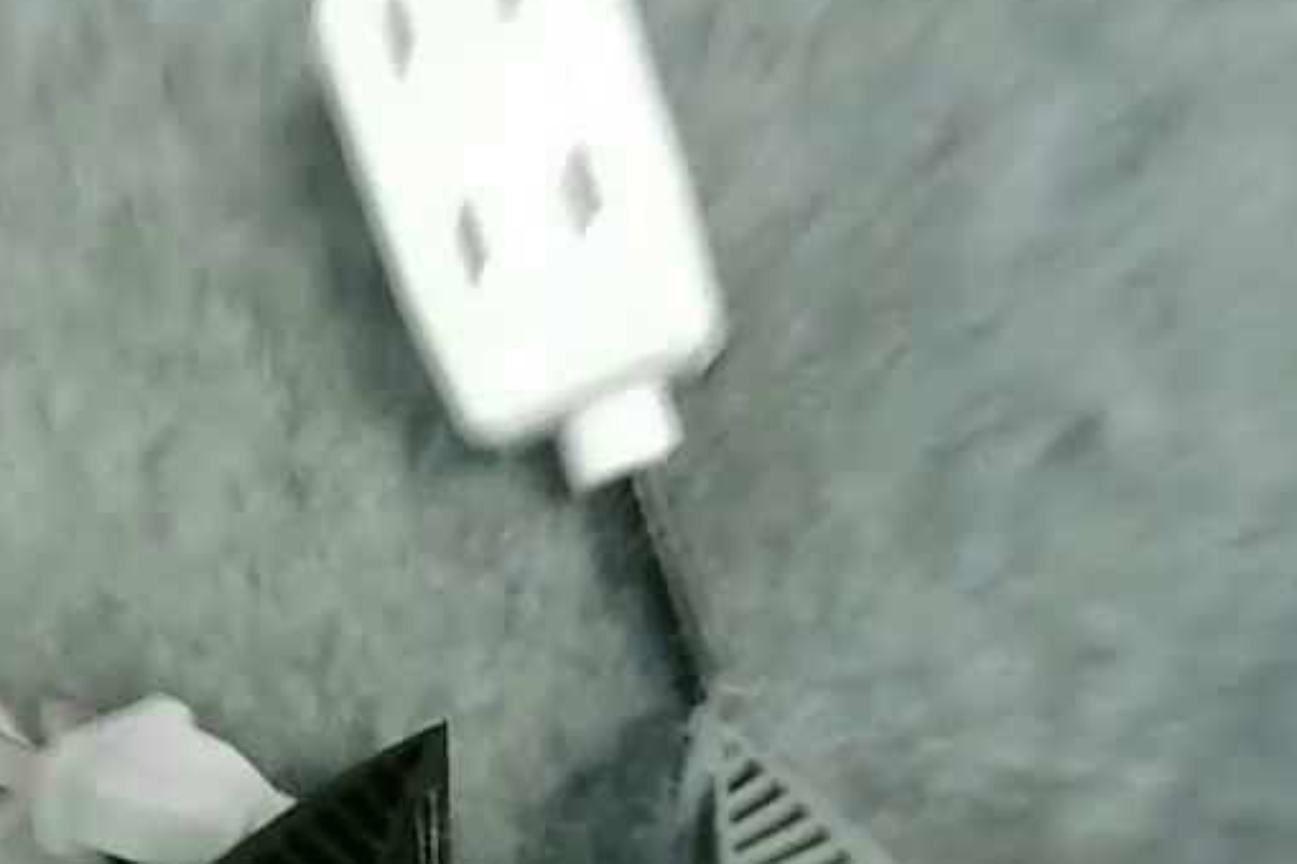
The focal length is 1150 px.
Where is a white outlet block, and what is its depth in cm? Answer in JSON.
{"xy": [510, 202], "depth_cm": 11.5}
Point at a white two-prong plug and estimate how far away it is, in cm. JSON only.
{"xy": [110, 778], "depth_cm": 12.9}
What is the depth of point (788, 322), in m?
0.12
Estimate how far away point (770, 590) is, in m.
0.13
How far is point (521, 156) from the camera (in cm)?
11.4
